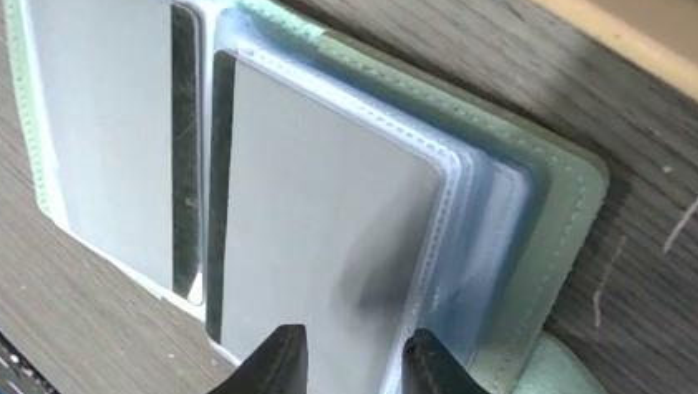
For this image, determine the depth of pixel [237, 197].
16 cm

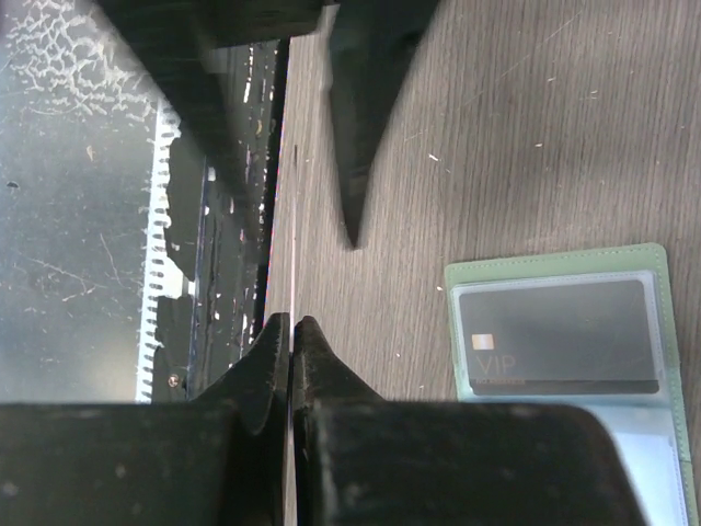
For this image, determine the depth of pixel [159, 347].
40 cm

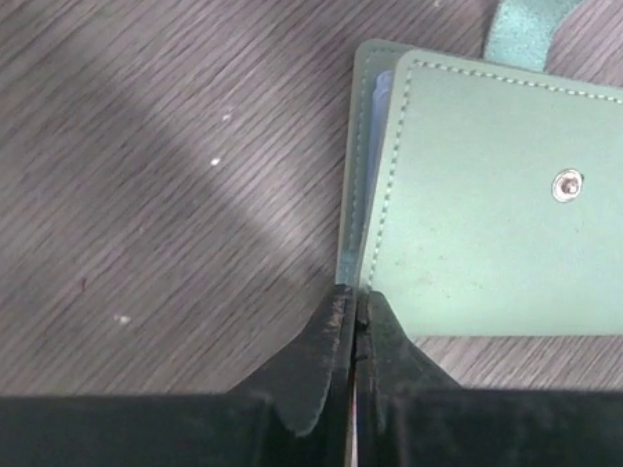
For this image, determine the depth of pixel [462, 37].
17 cm

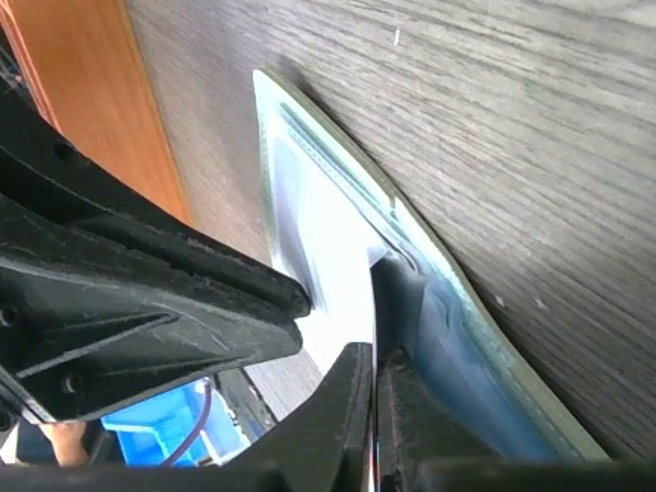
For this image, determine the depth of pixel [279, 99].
17 cm

